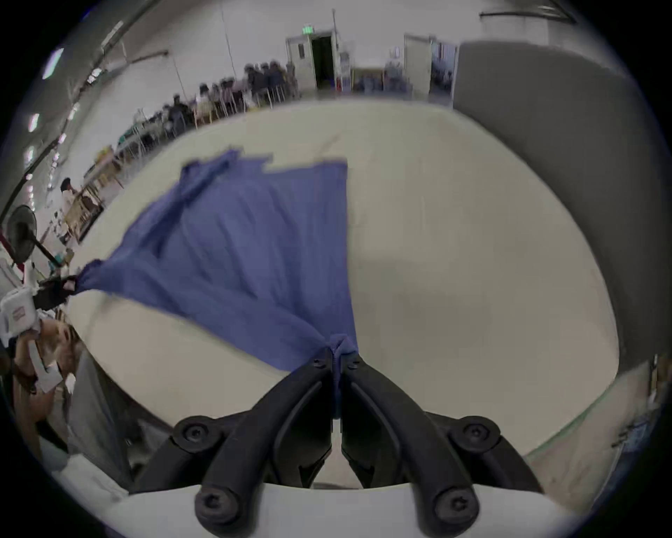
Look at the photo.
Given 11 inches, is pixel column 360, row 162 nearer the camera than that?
No.

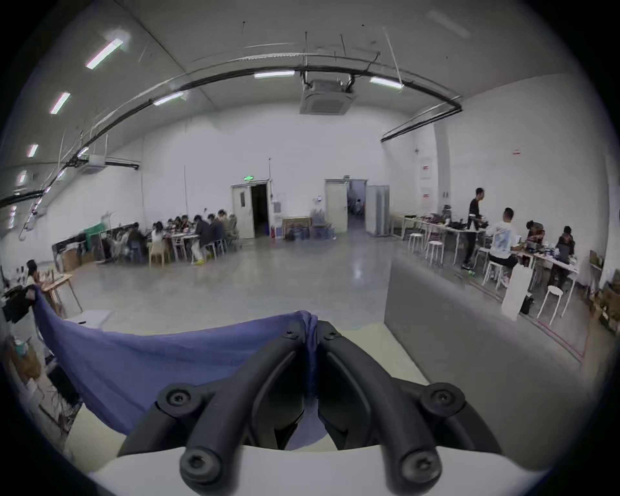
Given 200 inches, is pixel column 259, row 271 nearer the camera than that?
Yes.

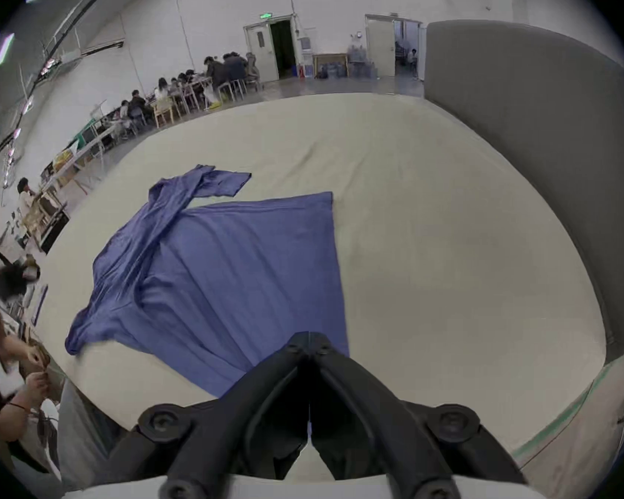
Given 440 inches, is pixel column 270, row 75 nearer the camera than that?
Yes.

